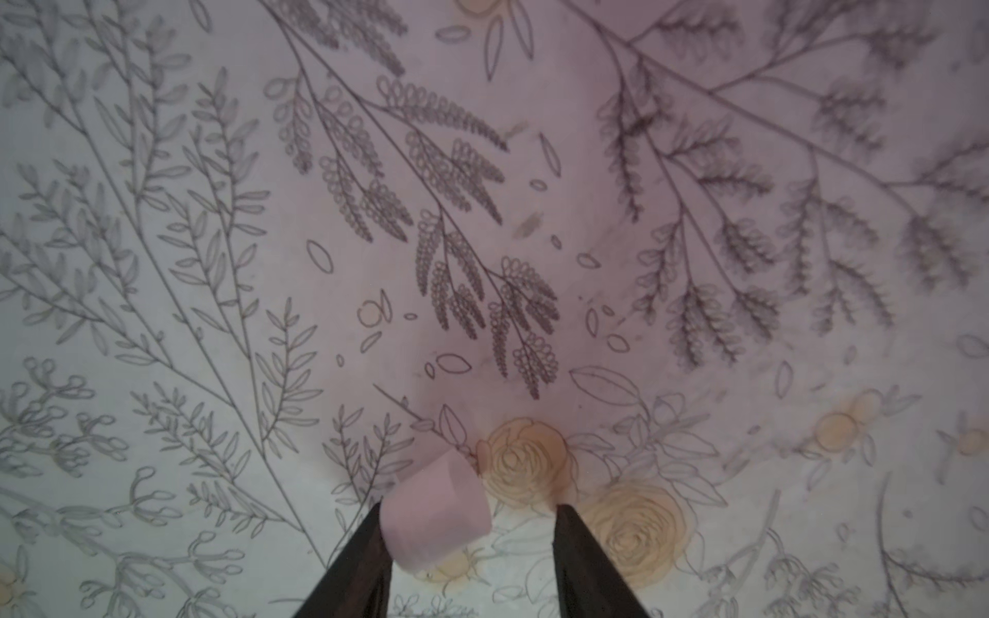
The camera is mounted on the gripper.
My fingers vs the pale cylinder: how far apart, left to right? -> 1 cm left
